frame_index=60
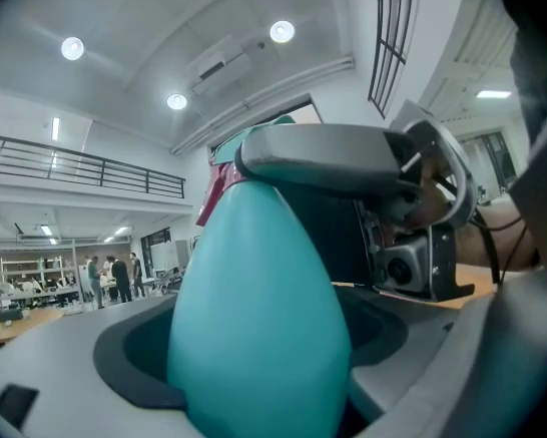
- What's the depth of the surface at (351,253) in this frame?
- 10.7 centimetres
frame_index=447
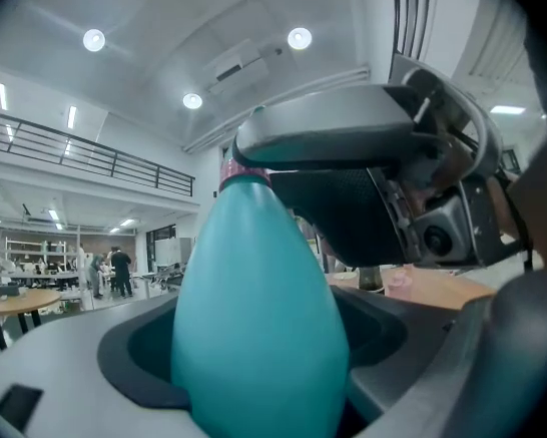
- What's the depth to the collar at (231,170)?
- 8.9 centimetres
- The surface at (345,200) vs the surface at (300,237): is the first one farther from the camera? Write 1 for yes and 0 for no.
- 1
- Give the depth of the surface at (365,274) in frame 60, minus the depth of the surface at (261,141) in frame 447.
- 4.2 centimetres
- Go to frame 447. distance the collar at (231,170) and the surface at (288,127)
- 4.5 centimetres
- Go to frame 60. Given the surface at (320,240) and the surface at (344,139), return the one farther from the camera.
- The surface at (320,240)
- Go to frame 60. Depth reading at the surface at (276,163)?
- 6.8 centimetres
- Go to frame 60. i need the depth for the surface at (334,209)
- 10.9 centimetres
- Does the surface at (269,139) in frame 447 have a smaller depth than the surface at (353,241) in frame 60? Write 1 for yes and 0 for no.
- 1
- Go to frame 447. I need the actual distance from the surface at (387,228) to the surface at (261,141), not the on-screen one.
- 9.9 centimetres
